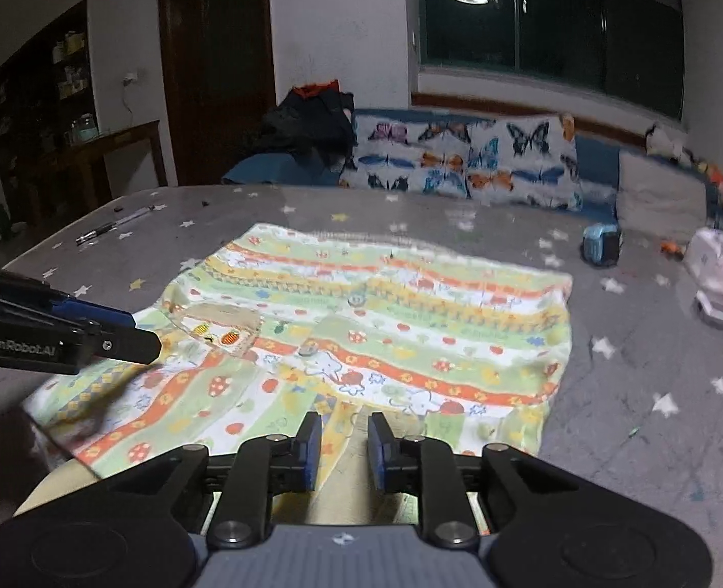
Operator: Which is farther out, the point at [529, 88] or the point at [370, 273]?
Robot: The point at [529, 88]
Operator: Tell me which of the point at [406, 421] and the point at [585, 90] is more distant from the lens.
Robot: The point at [585, 90]
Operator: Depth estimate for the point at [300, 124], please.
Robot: 151 centimetres
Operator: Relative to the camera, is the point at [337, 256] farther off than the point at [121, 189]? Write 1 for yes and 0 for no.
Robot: 0
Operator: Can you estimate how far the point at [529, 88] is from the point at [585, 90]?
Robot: 44 centimetres
